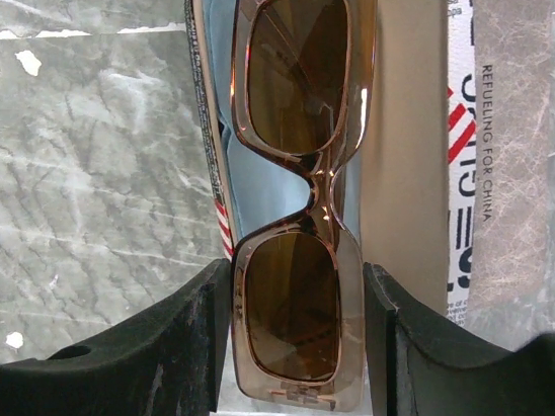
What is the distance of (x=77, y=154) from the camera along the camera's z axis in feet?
0.59

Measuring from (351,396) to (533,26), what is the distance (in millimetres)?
161

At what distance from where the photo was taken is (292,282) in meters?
0.14

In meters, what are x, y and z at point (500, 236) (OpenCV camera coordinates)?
(0.103, 0.013, 0.192)

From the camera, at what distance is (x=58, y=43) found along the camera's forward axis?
0.558 ft

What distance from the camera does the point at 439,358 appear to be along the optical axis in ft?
0.21

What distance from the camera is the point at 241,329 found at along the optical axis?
14.8 centimetres

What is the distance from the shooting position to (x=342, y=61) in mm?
136

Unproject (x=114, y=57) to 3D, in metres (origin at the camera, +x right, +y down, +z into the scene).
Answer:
(-0.062, -0.058, 0.175)

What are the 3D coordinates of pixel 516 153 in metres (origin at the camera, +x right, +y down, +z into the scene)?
(0.105, -0.024, 0.184)

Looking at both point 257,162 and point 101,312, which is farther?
point 101,312

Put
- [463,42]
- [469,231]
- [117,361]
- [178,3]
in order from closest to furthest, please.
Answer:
[117,361], [463,42], [469,231], [178,3]

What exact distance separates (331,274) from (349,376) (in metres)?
0.04

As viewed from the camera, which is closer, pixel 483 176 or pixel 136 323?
pixel 136 323

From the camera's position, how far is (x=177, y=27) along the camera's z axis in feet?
0.58

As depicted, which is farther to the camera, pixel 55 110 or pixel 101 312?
pixel 101 312

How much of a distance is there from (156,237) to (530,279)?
0.18m

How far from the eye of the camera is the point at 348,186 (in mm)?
140

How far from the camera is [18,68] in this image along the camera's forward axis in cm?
17.0

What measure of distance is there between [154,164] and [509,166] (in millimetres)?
153

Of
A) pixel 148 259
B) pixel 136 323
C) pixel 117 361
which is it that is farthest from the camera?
pixel 148 259

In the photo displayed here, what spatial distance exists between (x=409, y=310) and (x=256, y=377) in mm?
74
